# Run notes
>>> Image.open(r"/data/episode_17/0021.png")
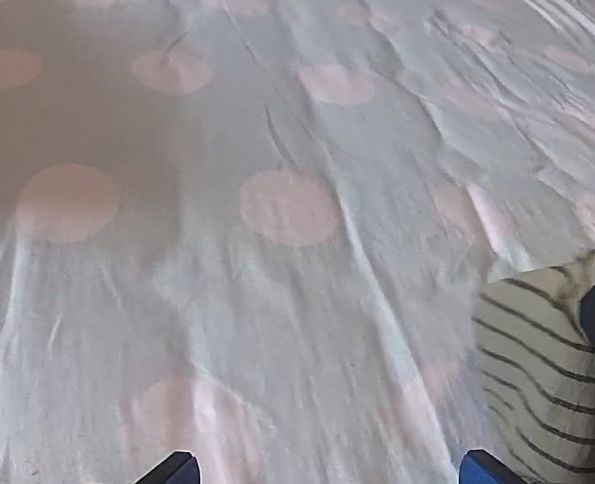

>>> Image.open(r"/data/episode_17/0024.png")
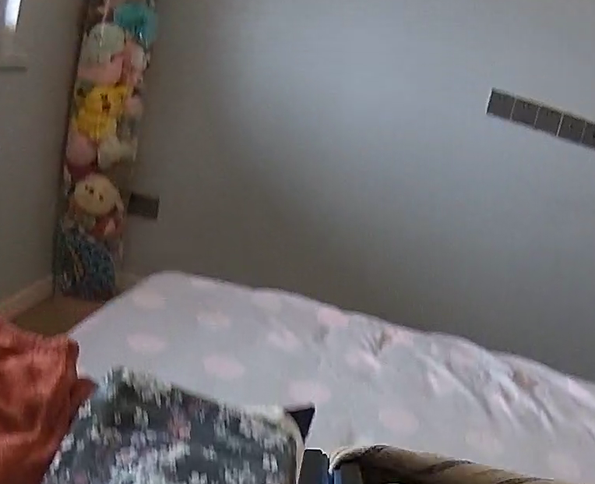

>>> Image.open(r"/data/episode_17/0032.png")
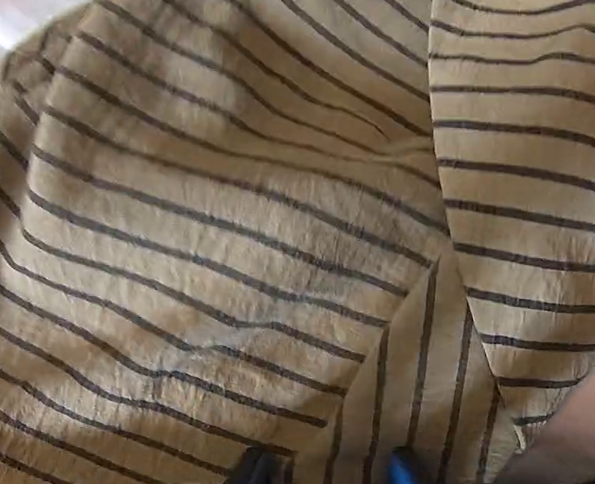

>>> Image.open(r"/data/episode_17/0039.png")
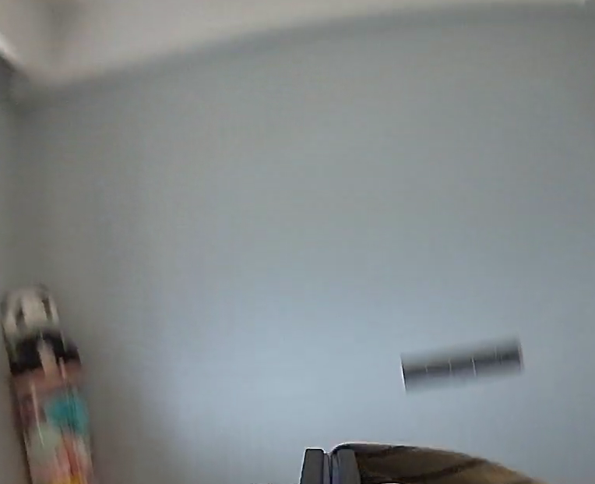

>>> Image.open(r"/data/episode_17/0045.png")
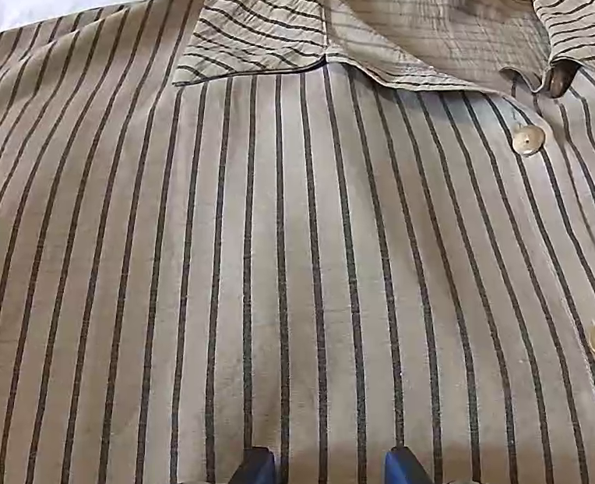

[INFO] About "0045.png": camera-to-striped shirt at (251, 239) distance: 20.8 cm
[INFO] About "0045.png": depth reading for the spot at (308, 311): 18.8 cm
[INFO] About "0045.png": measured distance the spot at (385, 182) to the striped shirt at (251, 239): 5.7 cm
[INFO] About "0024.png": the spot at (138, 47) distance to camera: 184.8 cm
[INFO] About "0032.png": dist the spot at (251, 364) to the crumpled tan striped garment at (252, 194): 4.6 cm
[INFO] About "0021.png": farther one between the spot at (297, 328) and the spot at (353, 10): The spot at (353, 10)
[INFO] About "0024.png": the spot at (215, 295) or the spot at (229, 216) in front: The spot at (215, 295)
